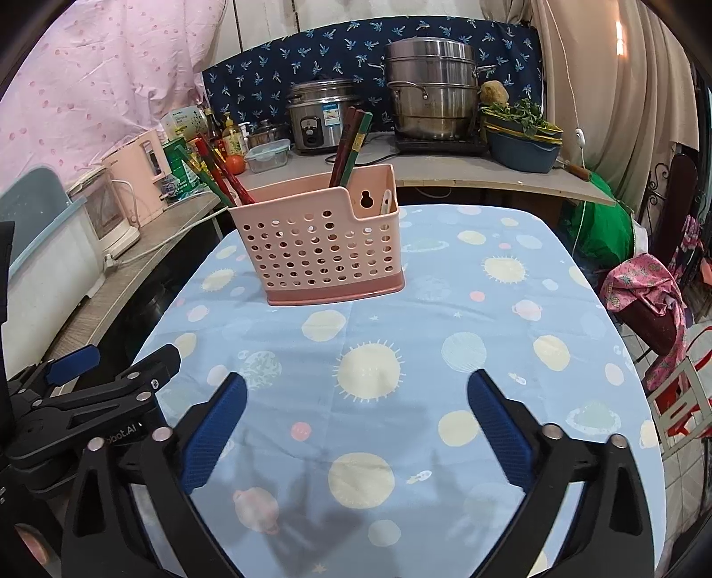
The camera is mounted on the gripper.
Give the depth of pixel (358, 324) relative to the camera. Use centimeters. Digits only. 31
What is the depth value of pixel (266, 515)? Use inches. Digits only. 7
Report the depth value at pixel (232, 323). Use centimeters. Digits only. 34
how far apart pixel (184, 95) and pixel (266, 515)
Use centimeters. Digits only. 139
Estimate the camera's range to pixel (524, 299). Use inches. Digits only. 12
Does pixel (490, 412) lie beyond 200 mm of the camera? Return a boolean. False
